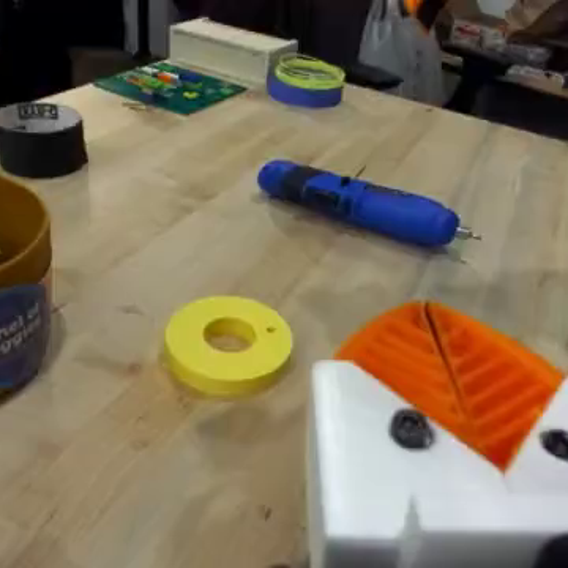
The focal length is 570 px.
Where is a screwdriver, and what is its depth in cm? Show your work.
Location: (362, 202)
Endpoints: (257, 175), (462, 233)
Apparent size = sqrt((462 - 257)^2 + (233 - 175)^2) = 213 px
Actual size ≈ 21.3 cm
Distance = focal length * actual size / apparent size = 570 * 21.3 / 213 = 57.0 cm
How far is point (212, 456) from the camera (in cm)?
33.6
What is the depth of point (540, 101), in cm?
168.9
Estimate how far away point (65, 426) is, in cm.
34.0
